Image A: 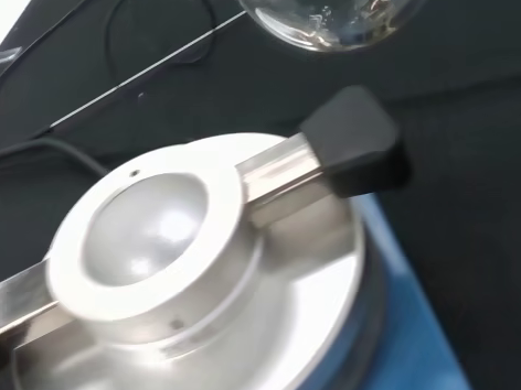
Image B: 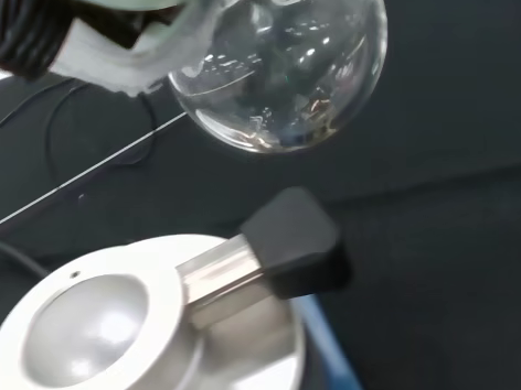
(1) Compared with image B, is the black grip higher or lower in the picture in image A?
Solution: higher
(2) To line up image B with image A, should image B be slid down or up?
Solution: up
